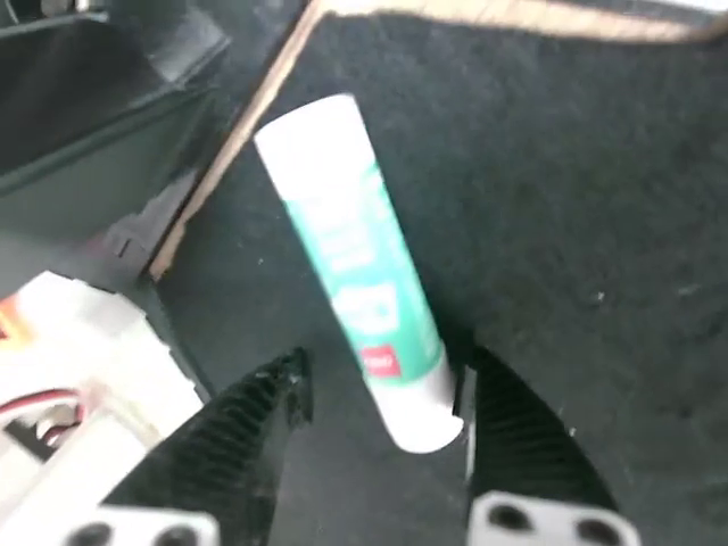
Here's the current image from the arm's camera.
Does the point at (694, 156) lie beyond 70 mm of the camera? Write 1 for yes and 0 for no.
1
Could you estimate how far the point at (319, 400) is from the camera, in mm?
The point at (319, 400) sits about 175 mm away.
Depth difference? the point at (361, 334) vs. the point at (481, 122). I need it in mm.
Depth difference is 30 mm.
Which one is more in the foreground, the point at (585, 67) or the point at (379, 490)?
The point at (585, 67), by the look of it.
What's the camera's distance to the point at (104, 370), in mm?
188 mm.
